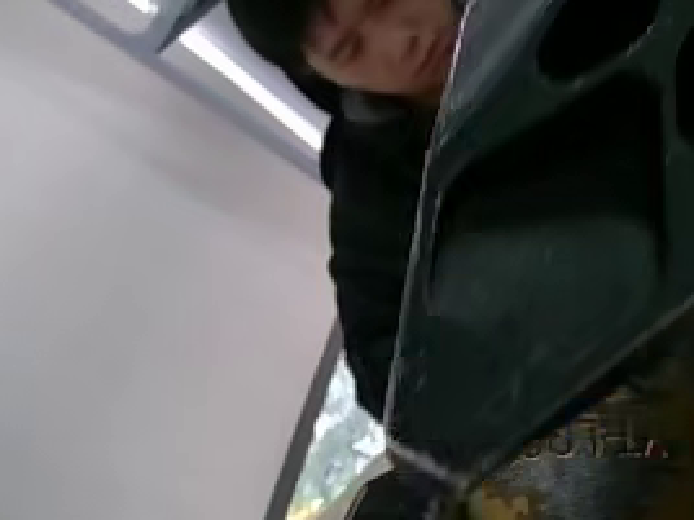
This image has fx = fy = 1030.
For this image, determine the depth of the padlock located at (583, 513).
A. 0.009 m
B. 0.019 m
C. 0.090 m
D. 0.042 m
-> C.
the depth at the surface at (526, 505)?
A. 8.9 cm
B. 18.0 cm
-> A.
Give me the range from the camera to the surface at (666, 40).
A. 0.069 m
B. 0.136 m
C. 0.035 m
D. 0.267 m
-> A.
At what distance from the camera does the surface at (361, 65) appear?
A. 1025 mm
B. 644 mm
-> A.
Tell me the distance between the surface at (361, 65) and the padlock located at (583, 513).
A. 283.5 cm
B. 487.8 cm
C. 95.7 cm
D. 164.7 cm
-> C.
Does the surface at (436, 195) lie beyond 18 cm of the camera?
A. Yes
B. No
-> B.
